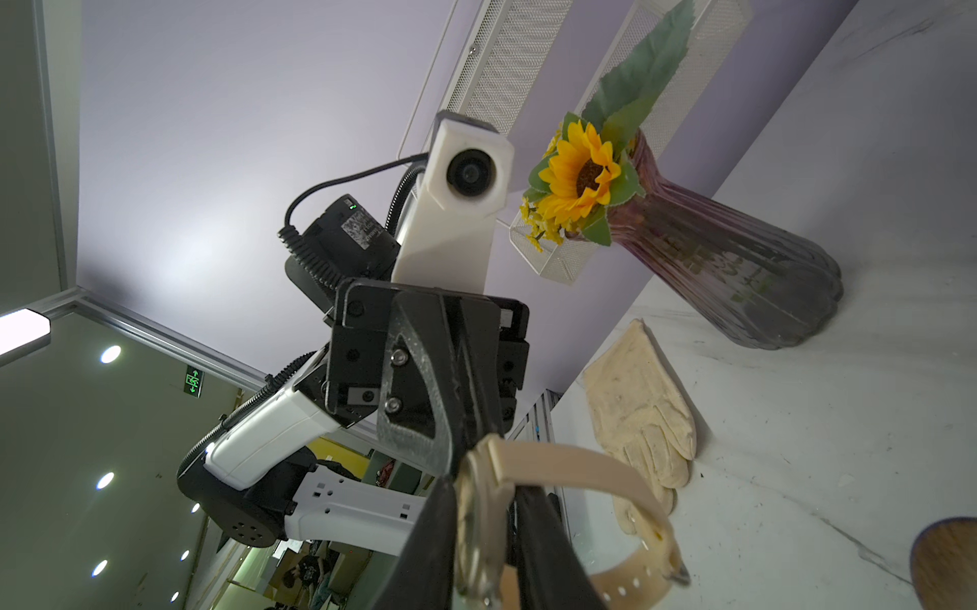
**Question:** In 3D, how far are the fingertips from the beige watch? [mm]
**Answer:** The gap between the jaw tips and the beige watch is about 23 millimeters.

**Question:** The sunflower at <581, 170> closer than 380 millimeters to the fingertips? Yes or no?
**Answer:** yes

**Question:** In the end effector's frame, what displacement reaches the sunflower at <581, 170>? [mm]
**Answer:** The fingertips will meet the sunflower at <581, 170> after a gripper-frame move of 76 millimeters right, 51 millimeters up and 222 millimeters forward.

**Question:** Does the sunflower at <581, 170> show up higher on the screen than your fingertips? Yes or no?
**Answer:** Yes.

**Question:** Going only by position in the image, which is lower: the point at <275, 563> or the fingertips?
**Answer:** In the image, the point at <275, 563> appears lower than the fingertips.

